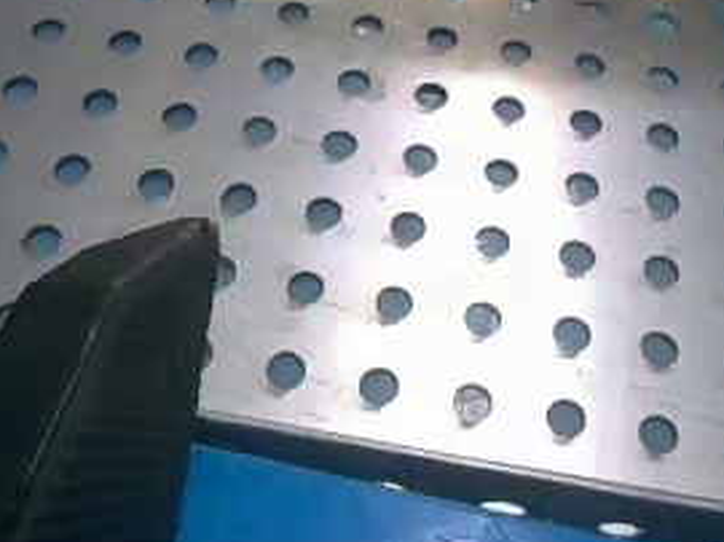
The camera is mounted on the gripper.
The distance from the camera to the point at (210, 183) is 7.6in.
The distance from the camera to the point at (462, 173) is 7.7in.
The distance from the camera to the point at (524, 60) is 8.4in.
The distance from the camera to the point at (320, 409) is 6.7in.
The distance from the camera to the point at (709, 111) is 8.1in.
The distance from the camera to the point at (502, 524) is 4.0in.
